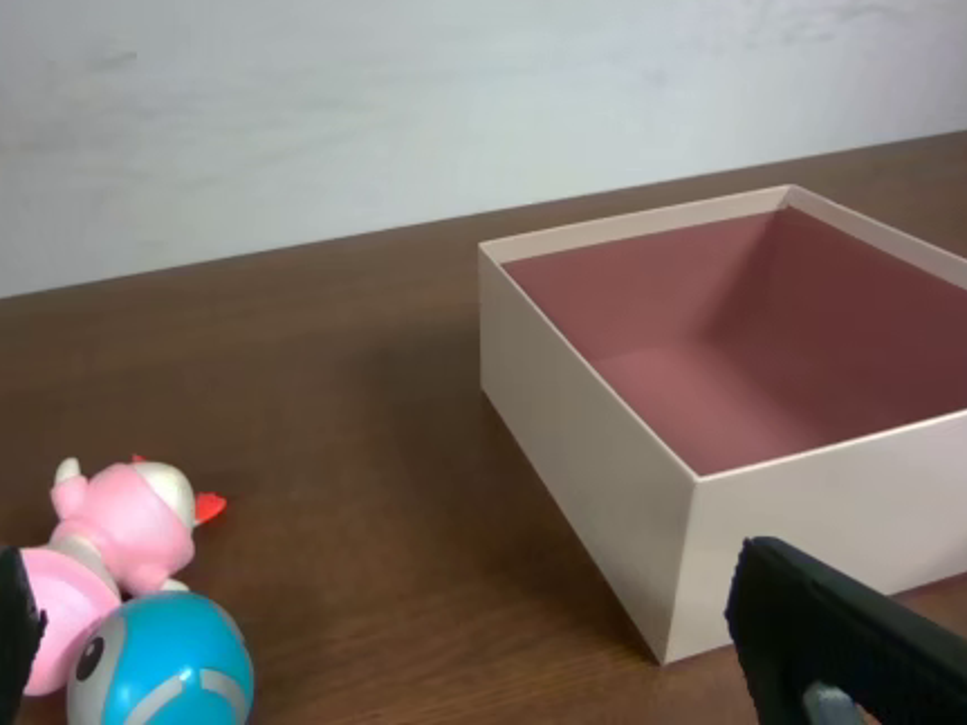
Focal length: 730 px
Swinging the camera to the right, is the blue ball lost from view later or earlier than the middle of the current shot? Earlier.
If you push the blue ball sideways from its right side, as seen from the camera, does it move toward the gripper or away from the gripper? Away from the gripper.
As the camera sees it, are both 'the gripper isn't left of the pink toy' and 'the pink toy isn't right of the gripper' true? Yes.
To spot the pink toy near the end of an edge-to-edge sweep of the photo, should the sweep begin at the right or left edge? Right.
